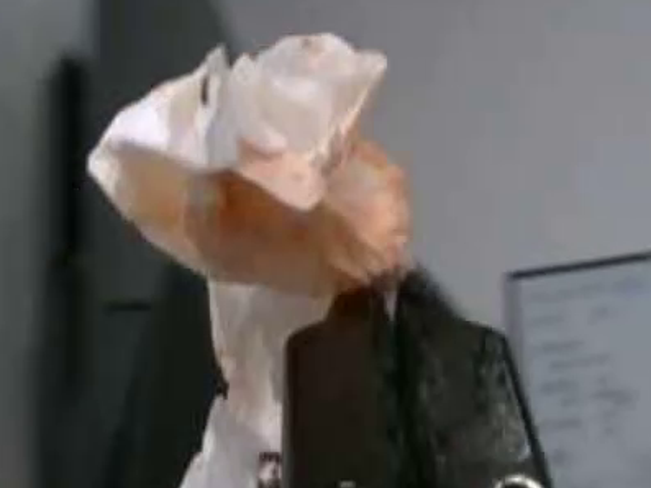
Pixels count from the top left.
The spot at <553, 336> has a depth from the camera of 2.6 metres.
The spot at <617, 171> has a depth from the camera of 2.8 metres.
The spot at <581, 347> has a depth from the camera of 2.6 metres.
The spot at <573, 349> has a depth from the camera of 2.6 metres.
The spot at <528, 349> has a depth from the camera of 2.7 metres.
